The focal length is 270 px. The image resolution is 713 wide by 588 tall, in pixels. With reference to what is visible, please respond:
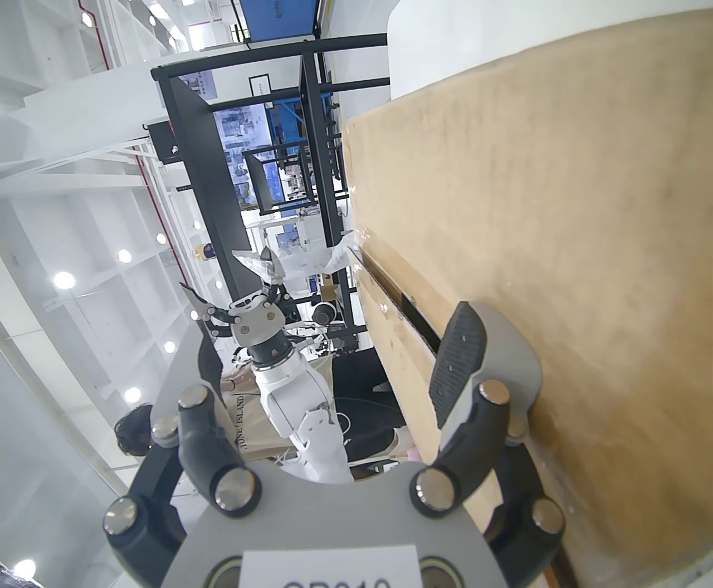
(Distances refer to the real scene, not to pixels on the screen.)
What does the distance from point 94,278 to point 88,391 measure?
1.680m

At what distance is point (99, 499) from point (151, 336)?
2.461 m

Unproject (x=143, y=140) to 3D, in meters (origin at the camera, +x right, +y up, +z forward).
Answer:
(-2.571, 1.989, 3.281)

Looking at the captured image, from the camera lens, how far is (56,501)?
2777mm

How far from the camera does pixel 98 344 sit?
150.76 inches

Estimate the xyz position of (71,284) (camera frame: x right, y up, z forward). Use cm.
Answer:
(-379.7, 16.2, 357.6)

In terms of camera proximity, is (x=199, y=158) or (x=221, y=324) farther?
(x=199, y=158)

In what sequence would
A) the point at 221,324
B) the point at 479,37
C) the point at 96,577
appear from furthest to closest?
the point at 96,577 > the point at 221,324 > the point at 479,37

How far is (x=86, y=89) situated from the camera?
9.301ft

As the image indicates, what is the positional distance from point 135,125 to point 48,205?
5.617 feet

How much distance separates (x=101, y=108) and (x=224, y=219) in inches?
155.02

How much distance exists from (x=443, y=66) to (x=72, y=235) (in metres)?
5.309

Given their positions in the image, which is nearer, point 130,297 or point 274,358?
point 274,358

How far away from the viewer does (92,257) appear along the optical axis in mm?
3974

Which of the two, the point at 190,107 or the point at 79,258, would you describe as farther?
the point at 79,258

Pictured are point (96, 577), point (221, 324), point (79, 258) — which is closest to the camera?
point (221, 324)

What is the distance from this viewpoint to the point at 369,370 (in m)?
0.911

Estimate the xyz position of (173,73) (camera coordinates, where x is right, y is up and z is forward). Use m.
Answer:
(-0.394, 0.511, 0.575)

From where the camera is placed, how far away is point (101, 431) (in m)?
3.448

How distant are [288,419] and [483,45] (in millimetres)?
512

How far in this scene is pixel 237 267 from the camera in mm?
806

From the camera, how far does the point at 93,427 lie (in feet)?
11.191

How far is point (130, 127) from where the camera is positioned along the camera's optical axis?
3.100m
